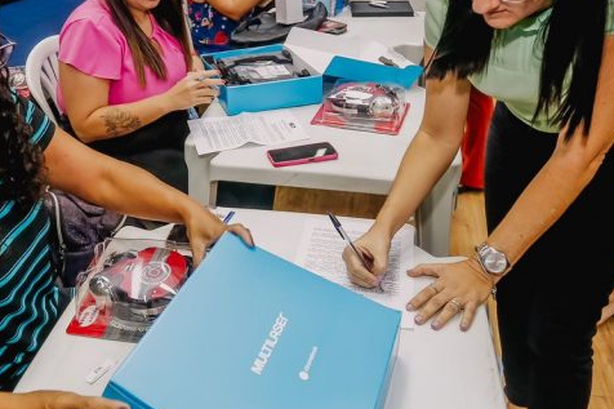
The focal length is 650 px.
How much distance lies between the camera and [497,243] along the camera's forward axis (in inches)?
45.7

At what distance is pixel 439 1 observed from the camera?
1189mm

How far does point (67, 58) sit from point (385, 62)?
97 centimetres

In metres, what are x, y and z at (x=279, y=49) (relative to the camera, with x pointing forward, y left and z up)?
(2.07, 0.09, 0.50)

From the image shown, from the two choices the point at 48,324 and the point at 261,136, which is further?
the point at 261,136

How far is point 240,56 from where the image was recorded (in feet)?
6.70

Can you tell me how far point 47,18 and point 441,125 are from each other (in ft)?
12.8

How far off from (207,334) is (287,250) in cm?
43

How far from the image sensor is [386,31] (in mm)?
2512

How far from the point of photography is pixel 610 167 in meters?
1.21

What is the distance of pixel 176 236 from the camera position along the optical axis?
49.0 inches

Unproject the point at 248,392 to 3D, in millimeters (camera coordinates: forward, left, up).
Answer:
(779, 72, -215)

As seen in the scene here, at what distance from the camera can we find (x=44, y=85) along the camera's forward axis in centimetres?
188

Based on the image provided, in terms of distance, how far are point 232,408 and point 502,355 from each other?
1048 millimetres

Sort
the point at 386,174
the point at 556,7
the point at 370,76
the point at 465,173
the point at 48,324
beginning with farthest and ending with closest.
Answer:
the point at 465,173
the point at 370,76
the point at 386,174
the point at 48,324
the point at 556,7

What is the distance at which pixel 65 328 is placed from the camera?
3.41 ft

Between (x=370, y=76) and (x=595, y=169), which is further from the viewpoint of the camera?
(x=370, y=76)

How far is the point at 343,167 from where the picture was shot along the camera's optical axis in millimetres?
1551

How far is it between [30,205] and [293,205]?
71.4 inches

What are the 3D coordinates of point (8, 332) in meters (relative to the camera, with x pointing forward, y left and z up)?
(1.13, 0.53, -0.23)

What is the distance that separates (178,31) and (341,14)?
3.08ft

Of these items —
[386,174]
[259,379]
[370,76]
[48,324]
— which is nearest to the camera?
[259,379]
